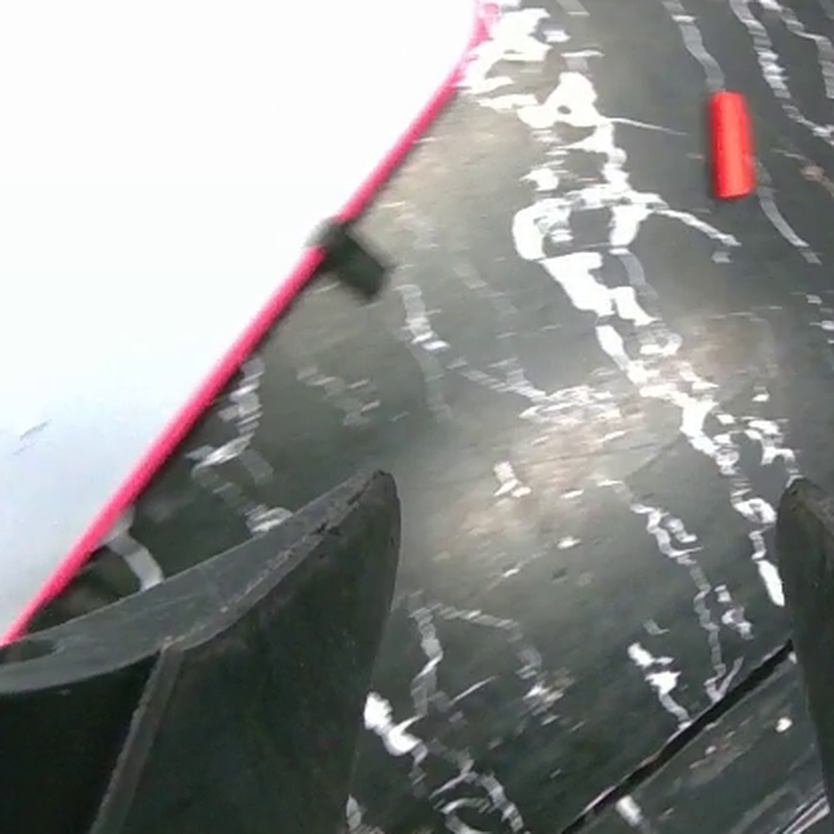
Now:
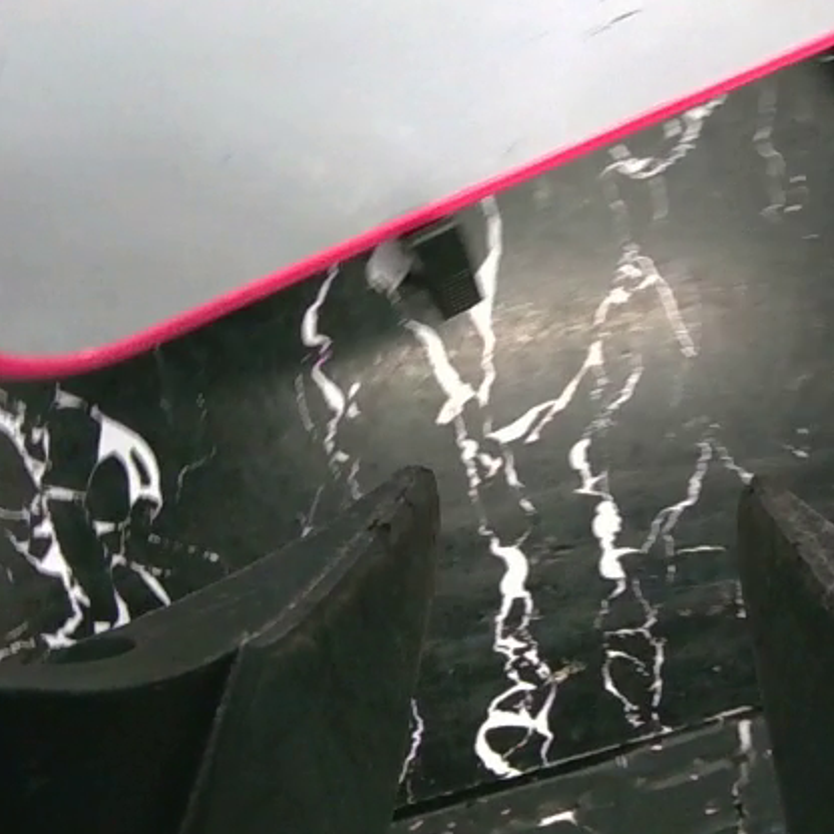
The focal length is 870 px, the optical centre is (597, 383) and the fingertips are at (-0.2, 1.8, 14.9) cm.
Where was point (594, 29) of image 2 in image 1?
[13, 451]
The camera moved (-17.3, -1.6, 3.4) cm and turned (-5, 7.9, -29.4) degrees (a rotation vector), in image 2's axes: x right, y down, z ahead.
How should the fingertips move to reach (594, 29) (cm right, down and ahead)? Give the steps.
Match in image 1: (13, 451)
Lens distortion: small
Corrected for the turn = (13, 451) rotated by (5, -7.9, 29.4) degrees = (-115, 17)
Disparity in x = -115 - 594 = -709 px
Pixels from centre = -115 - 597 = -712 px
Depth = (focal length · move right - pixels from centre · move ahead) / disparity = (870 · (-17.3) - (-712) · 3.4) / (-709) = (-15051 - (-2420.8)) / (-709) = -12630.2 / (-709) = 17.8 cm
Right of the camera = (x - centre x) · depth / focal length = (594 - 597) · 17.8 / 870 = -0.1 cm
Down from the camera = (y - centre y) · depth / focal length = (29 - 383) · 17.8 / 870 = -7.2 cm
Offset = (right, down, depth) - fingertips = (-0.1, -7.2, 17.8) - (-0.2, 1.8, 14.9) = (0.1, -9.0, 2.9) cm
If I closed now, would that point be between the fingertips? no
